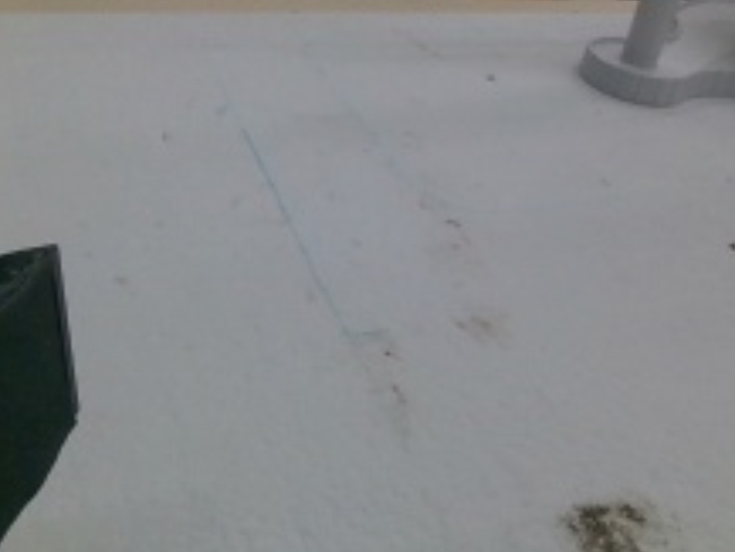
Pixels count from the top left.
What's the camera depth reading for the surface at (343, 215)?
(A) 63mm (B) 30mm (C) 273mm (D) 131mm
-> C
What's nearer the camera in this picture, the surface at (82, 164) or the surface at (685, 414)?
(A) the surface at (82, 164) (B) the surface at (685, 414)
-> B
How far is the surface at (604, 59) from me, looking through this camera?
(A) 193mm (B) 394mm
-> B
which is nearer, the surface at (187, 177) or the surface at (245, 411)
(A) the surface at (187, 177) (B) the surface at (245, 411)
-> B
From where this photo was taken, how far away is the surface at (252, 353)?
(A) 127mm (B) 75mm (C) 213mm (D) 359mm
-> C
What's the 3D distance the surface at (252, 353) to the surface at (245, 411)?
(A) 21mm (B) 10mm
-> A
